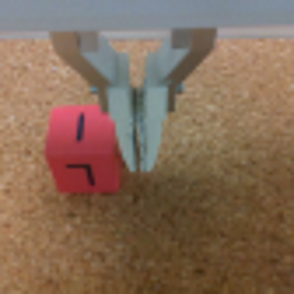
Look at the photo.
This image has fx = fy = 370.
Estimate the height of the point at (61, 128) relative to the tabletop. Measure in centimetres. It's 3.5 centimetres up.
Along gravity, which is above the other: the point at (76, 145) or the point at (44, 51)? The point at (76, 145) is higher.
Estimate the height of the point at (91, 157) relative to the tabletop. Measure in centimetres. It's 3.1 centimetres up.
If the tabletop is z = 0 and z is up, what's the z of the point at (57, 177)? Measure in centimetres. Its height is 1.6 centimetres.
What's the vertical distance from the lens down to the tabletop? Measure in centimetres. The camera is at 17.7 centimetres.
